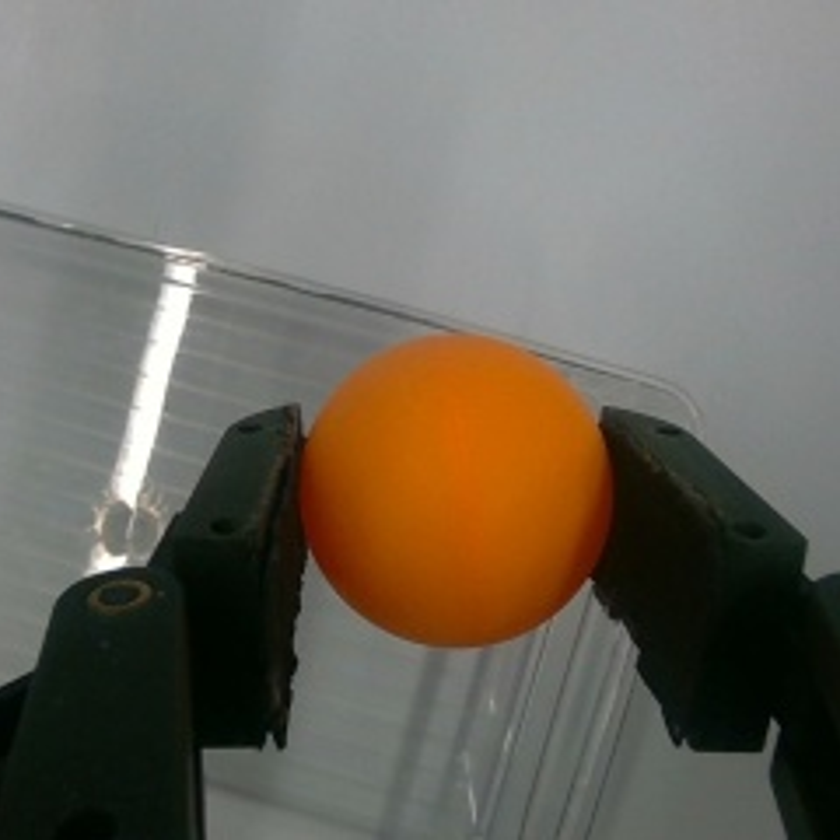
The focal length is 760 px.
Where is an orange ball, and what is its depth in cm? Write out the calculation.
Position in the image: (453, 453)
Edges: (302, 491), (610, 491)
Size in the image = 610 - 302 = 308 px
Actual size: about 3.5 cm
Distance = focal length * actual size / size in the image = 760 * 3.5 / 308 = 8.6 cm
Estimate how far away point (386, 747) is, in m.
0.24
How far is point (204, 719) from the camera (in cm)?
7.4
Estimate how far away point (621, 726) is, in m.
0.23
